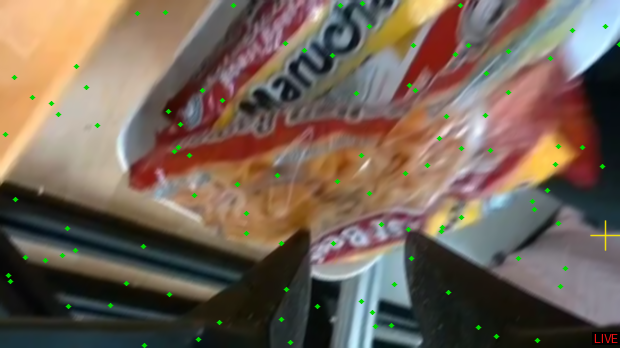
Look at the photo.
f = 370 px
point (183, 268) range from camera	28 centimetres.
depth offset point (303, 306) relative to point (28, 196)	-14 centimetres.
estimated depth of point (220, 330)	4 centimetres.
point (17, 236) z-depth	23 centimetres.
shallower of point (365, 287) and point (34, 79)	Point (34, 79).
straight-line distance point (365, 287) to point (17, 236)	22 centimetres.
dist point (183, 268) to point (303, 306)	22 centimetres.
